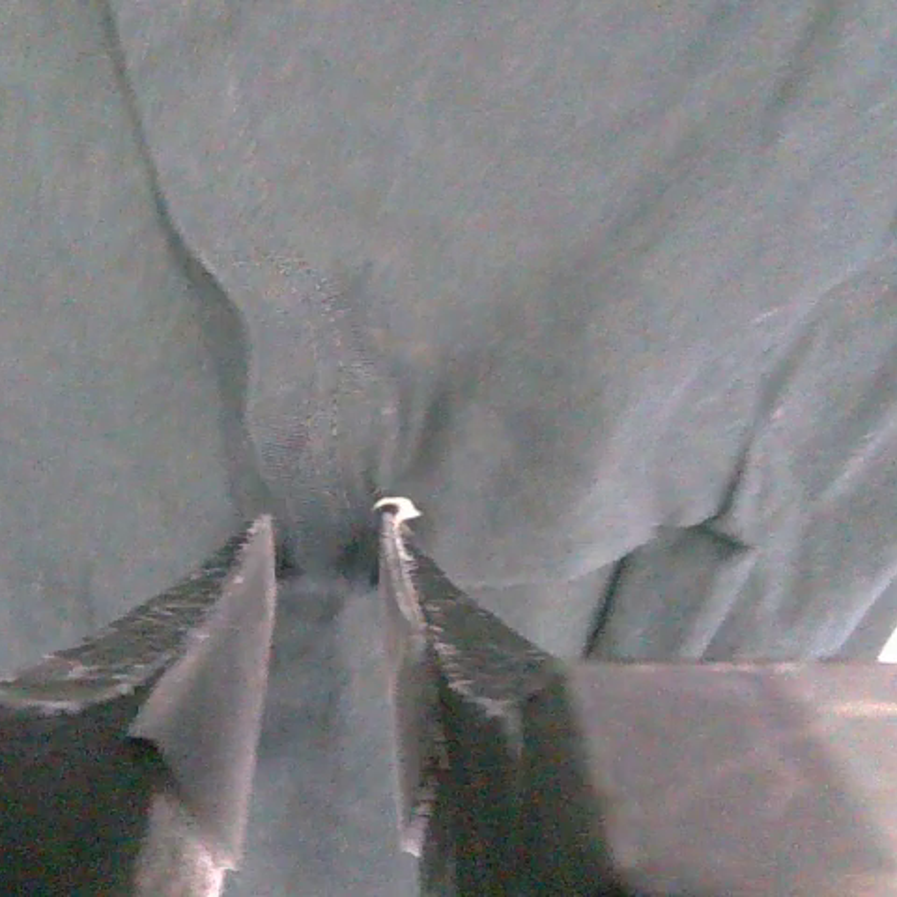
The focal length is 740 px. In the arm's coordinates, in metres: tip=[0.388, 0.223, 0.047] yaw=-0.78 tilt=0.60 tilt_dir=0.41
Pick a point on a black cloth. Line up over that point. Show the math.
Black cloth: pixel (109, 281)
Going straight down, the gripper lands at: (302, 488)
Error right in the picture ≈ -0.040 m
Error up in the picture ≈ 0.049 m
Picture right, in the arm's axes = (cos(yaw), sin(yaw)) = (cos(-0.78), sin(-0.78)) = (0.711, -0.703)
Picture up, in the arm's axes = (-sin(yaw), cos(yaw)) = (0.703, 0.711)
Move = error right × picture right + error up × picture up = -0.040 × (0.711, -0.703) + 0.049 × (0.703, 0.711) = (0.006, 0.063) m
Goal = tip + move = (0.388, 0.223) + (0.006, 0.063) = (0.394, 0.286) m
Distance to move = √(0.006² + 0.063²) = 0.063 m
Lined up before the move (within 0.02 m)? 0.063 ≥ 0.02, so no
